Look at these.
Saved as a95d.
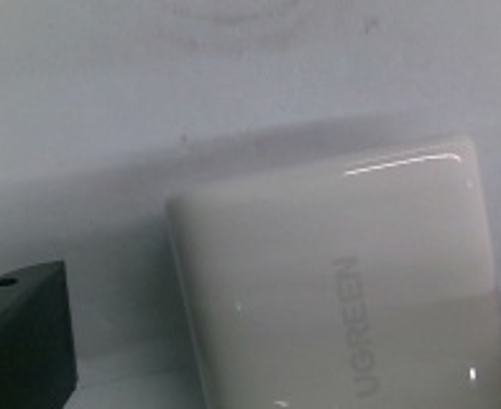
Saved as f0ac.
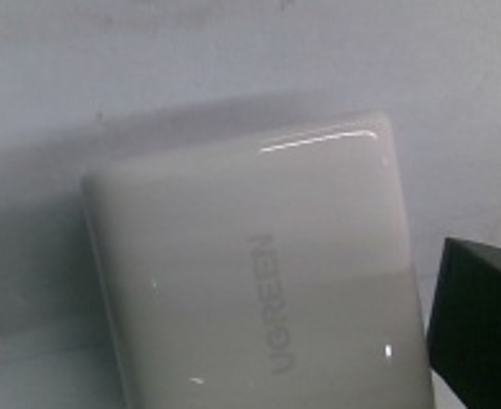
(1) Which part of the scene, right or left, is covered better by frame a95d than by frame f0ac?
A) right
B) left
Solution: B
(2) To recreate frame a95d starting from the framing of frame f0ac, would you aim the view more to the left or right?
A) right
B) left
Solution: B
